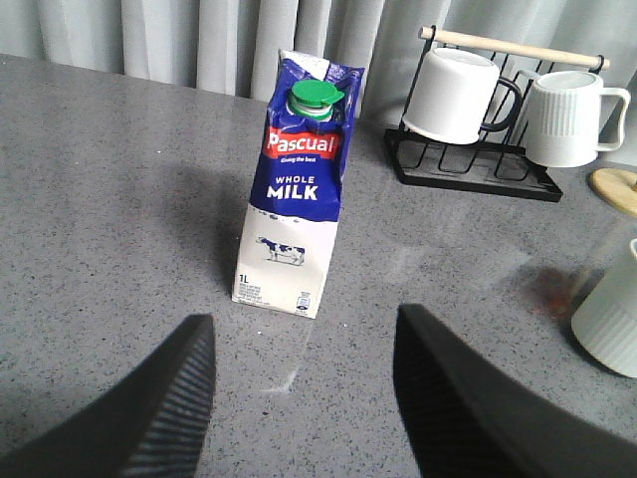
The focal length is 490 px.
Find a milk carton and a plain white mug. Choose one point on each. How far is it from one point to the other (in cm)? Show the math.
Milk carton: pixel (289, 236), depth ≈ 36.5 cm
Plain white mug: pixel (456, 82), depth ≈ 55.1 cm
Difference in the image plane ≈ 24.2 cm
Depth difference = 55.1 − 36.5 = 18.6 cm
Straight-line distance = √(difference in the image plane² + depth difference²) = √(24.2² + 18.6²) = 30.5 cm
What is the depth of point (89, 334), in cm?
37.0
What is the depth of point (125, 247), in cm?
44.9
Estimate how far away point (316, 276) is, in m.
0.392
